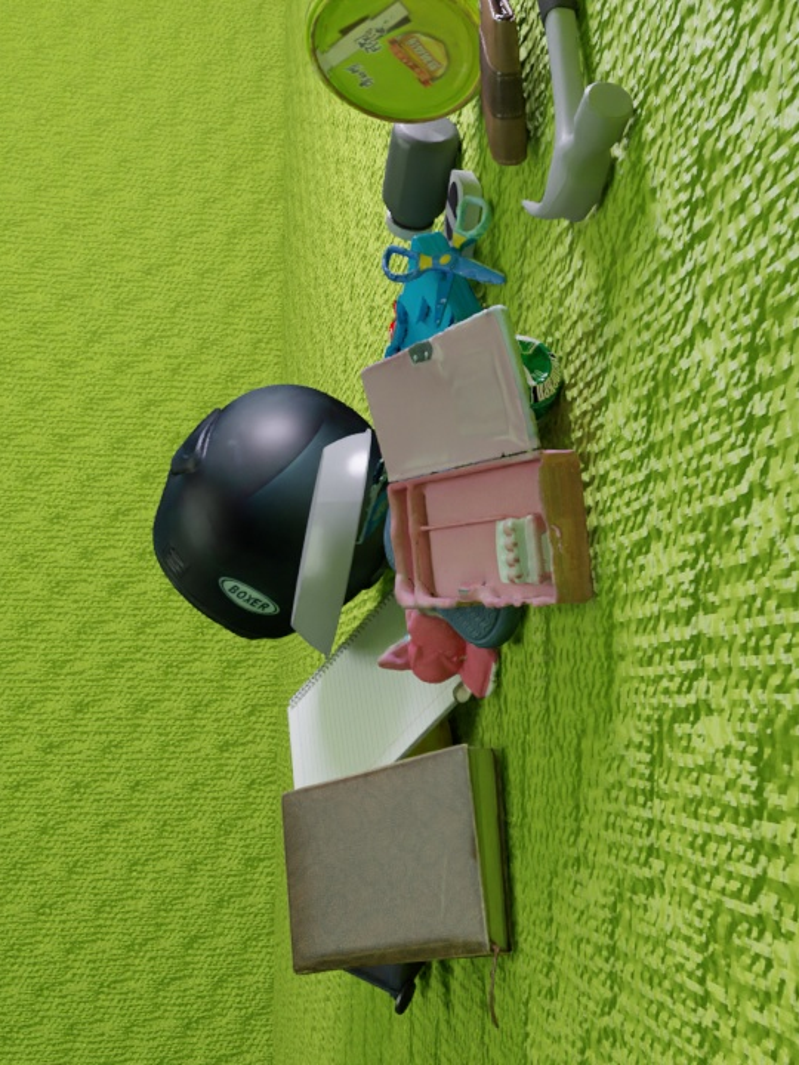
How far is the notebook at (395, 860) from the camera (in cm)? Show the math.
Edges: (403, 759), (404, 972)
Physical size across the line of sight ~ 15.6 cm
Size in the image = sqrt((404 - 403)**2 + (972 - 759)**2) = 213 px
Focal length ~ 1360 px
Distance = focal length * physical size / size in the image = 1360 * 15.6 / 213 = 99.6 cm
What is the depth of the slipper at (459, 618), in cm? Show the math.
Edges: (383, 530), (510, 640)
Physical size across the line of sight ~ 12.4 cm
Size in the image = sqrt((510 - 383)**2 + (640 - 530)**2) = 168 px
Distance = focal length * physical size / size in the image = 1360 * 12.4 / 168 = 100.4 cm
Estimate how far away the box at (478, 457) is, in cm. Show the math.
Edges: (487, 308), (535, 607)
Physical size across the line of sight ~ 19.1 cm
Size in the image = sqrt((535 - 487)**2 + (607 - 308)**2) = 303 px
Distance = focal length * physical size / size in the image = 1360 * 19.1 / 303 = 85.7 cm
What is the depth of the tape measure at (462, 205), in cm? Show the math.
Edges: (471, 171), (459, 248)
Physical size across the line of sight ~ 6.4 cm
Size in the image = sqrt((471 - 459)**2 + (248 - 171)**2) = 78 px
Distance = focal length * physical size / size in the image = 1360 * 6.4 / 78 = 111.6 cm
